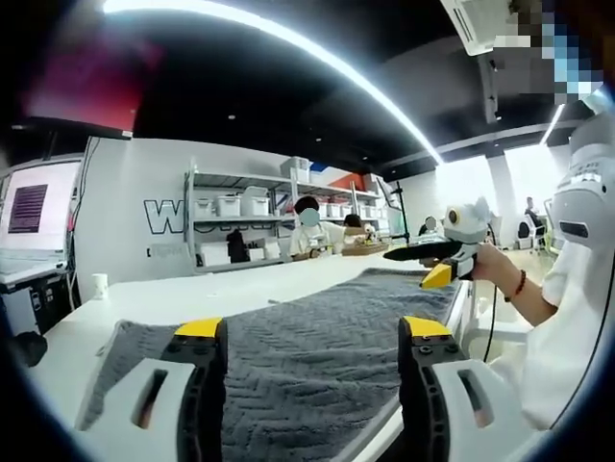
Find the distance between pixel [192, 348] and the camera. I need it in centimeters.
I'd estimate 6.7 centimeters.
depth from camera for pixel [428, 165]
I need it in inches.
I'd say 199.8 inches.
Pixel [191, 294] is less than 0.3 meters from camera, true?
no
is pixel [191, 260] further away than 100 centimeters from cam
yes
